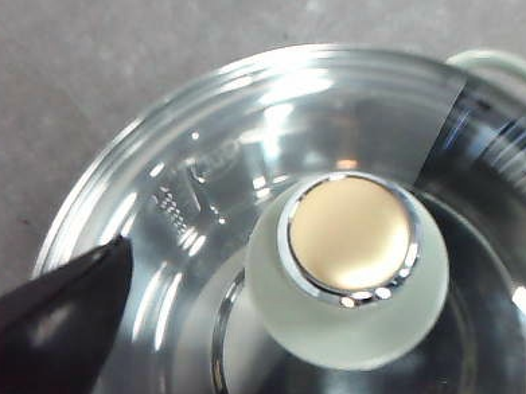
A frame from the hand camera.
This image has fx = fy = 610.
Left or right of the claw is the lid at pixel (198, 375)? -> The lateral correction needed for the lid at pixel (198, 375) is to the left.
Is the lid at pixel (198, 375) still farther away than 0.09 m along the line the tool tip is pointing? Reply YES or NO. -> YES
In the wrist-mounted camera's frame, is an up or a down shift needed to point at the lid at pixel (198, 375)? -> To point straight at the lid at pixel (198, 375), the robot's hand shifts in its camera picture down.
